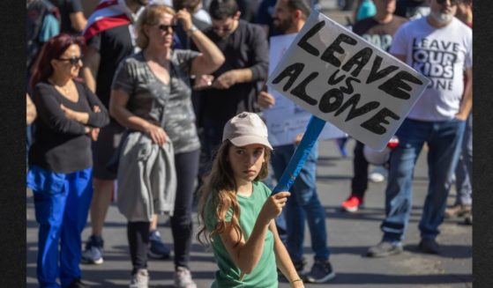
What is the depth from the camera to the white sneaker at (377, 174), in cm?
1107.8
